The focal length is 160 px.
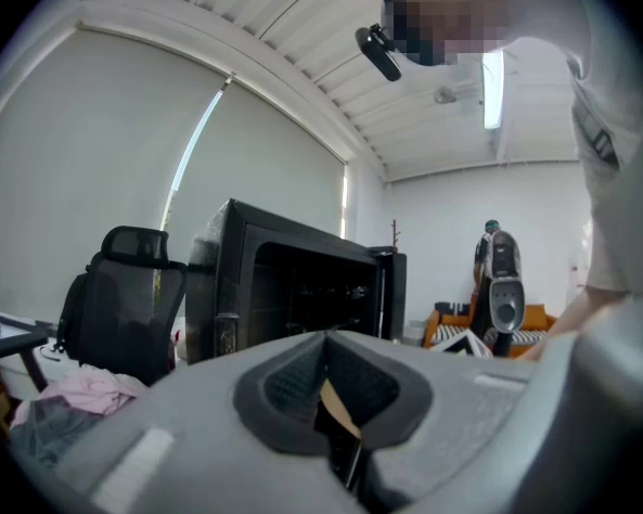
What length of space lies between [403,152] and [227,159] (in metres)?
2.378

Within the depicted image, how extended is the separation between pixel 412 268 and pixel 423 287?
341 mm

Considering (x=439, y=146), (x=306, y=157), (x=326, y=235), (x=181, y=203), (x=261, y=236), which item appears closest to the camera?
(x=261, y=236)

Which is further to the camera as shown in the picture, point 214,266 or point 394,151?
point 394,151

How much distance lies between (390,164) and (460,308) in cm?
245.7

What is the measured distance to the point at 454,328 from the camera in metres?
1.682

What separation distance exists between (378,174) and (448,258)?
169.1 centimetres

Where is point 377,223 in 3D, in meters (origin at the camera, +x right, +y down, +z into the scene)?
(0.846, -0.493, 2.350)

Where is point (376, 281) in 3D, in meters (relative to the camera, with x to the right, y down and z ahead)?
(0.139, 0.062, 0.397)

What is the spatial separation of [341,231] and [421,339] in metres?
1.634

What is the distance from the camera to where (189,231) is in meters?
0.838

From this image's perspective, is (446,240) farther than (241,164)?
Yes

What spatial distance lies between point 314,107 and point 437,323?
287.5 centimetres

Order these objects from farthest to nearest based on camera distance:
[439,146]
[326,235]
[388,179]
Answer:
[388,179], [439,146], [326,235]

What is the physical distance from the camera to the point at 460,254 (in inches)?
76.81

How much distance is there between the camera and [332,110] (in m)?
1.407

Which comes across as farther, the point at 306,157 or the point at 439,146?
the point at 439,146

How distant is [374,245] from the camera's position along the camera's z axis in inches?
88.80

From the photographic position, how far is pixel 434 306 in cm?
211.4

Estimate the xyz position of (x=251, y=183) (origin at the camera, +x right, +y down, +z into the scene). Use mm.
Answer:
(-540, -562, 1127)

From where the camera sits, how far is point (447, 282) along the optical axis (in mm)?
2041

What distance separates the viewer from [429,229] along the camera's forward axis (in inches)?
87.94

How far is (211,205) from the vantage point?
0.931 m
